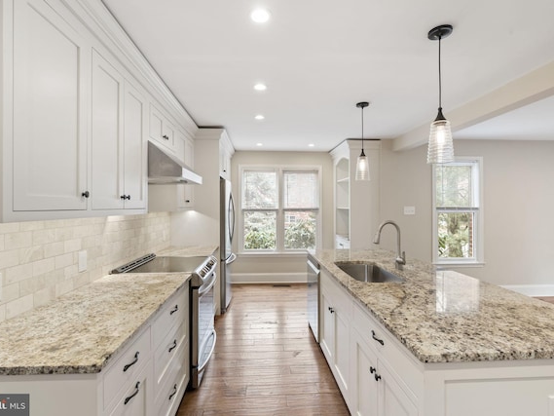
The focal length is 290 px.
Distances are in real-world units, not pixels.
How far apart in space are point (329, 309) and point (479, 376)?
141 centimetres

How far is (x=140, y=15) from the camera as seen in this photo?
1.61 meters

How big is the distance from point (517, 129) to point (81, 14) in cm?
507

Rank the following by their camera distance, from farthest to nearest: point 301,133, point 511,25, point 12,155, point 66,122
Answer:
point 301,133 > point 511,25 > point 66,122 > point 12,155

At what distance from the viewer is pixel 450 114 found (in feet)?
10.9

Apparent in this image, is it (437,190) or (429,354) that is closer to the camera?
(429,354)

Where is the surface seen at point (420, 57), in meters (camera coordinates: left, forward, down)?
(-1.01, 2.08, -1.06)

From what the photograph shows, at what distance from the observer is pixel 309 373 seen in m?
2.49

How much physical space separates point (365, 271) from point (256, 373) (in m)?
1.31

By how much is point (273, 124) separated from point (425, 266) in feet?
7.90

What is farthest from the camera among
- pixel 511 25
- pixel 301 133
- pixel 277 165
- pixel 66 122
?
pixel 277 165

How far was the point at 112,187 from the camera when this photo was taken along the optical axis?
1.70 m

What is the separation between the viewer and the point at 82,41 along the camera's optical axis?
1410 mm

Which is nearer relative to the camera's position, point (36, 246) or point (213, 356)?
point (36, 246)

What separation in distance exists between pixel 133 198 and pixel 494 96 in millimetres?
3201

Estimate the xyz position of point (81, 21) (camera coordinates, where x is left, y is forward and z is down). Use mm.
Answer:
(950, 1406, -902)

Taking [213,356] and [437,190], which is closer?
[213,356]

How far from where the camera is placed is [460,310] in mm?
1445

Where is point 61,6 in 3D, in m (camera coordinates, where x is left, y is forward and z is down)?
(0.94, 1.26, -0.88)

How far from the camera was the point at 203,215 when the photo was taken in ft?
12.3

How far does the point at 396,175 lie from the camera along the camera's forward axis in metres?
4.72

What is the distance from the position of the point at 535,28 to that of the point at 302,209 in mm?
4118

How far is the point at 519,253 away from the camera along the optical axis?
15.9 ft
